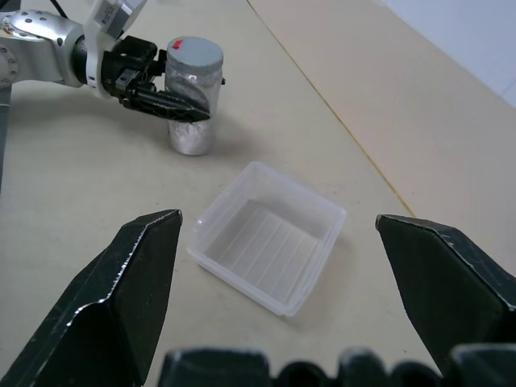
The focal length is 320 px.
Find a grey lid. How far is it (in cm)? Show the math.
Pixel: (194, 56)
Edge pixels: (167, 56), (222, 56)
Apparent span = 222 - 167 = 55 px
Physical span ≈ 4.9 cm
Distance from the camera = focal length * physical span / apparent span = 320 * 4.9 / 55 = 28.5 cm
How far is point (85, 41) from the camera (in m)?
0.277
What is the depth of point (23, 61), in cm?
29.9
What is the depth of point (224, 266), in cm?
26.6
